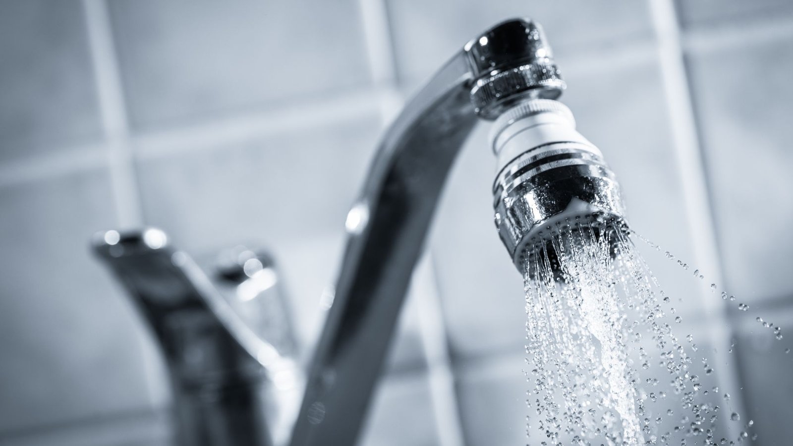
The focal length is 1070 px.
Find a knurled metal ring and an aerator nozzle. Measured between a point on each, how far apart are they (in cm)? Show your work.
Knurled metal ring: pixel (515, 85), depth ≈ 30.1 cm
Aerator nozzle: pixel (548, 179), depth ≈ 28.6 cm
Offset in the image plane ≈ 2.8 cm
Depth offset = 30.1 − 28.6 = 1.5 cm
Distance = √(offset in the image plane² + depth offset²) = √(2.8² + 1.5²) = 3.2 cm
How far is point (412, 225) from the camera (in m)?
0.381
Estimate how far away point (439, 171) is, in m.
0.367
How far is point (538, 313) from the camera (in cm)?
33.1
